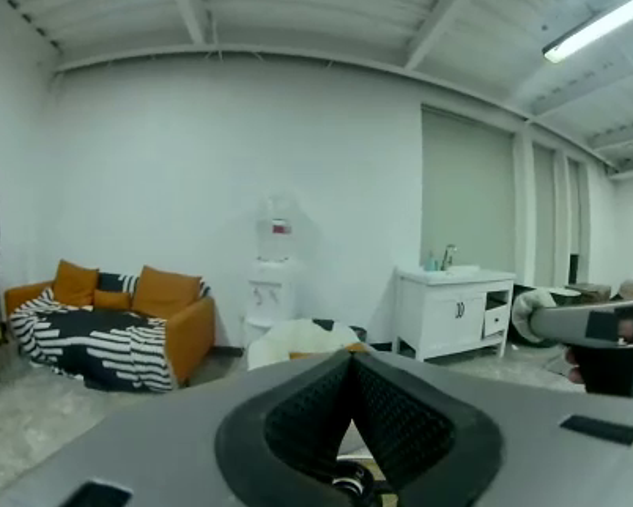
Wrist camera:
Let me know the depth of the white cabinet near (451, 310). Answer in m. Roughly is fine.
1.6
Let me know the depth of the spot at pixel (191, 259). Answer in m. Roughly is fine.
1.8
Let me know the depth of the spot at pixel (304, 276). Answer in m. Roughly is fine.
1.9
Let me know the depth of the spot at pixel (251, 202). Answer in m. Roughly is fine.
1.9
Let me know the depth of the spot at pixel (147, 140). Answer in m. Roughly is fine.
1.7
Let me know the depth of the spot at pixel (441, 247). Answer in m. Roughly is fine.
2.1
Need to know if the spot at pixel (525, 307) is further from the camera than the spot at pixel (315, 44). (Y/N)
N
